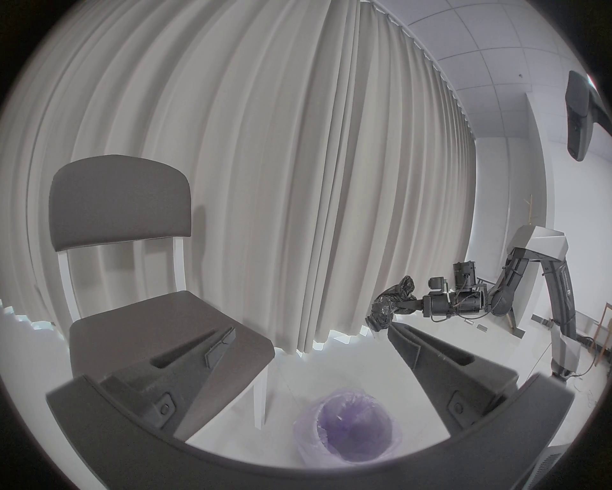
Operator: What distance separates the spot at [296, 283] from the camera?
Robot: approx. 68.5 cm
Operator: Need the closer of the spot at [446, 149] and the spot at [347, 213] to the camera.
Robot: the spot at [347, 213]
Operator: Is the spot at [436, 129] more than 200 cm from where the picture was taken?
Robot: no
Operator: How far away from the viewer does the spot at [390, 266] sit?
Robot: approx. 96.6 cm
Operator: Find the distance between the spot at [390, 266] and the spot at [446, 149].
Robot: approx. 133.1 cm
Operator: Depth reading at the spot at [340, 372]?
Robot: approx. 69.6 cm
